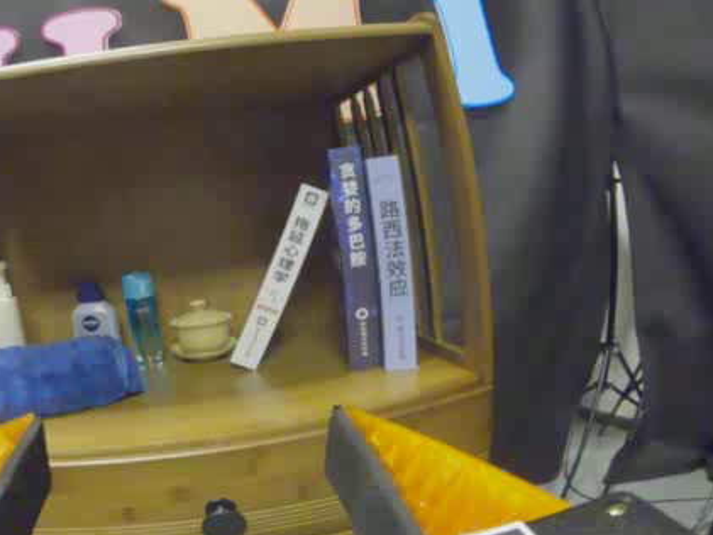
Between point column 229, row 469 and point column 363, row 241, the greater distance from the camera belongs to point column 363, row 241.
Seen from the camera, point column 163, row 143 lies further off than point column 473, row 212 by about 224 millimetres.
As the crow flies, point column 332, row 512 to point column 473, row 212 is 343 millimetres.
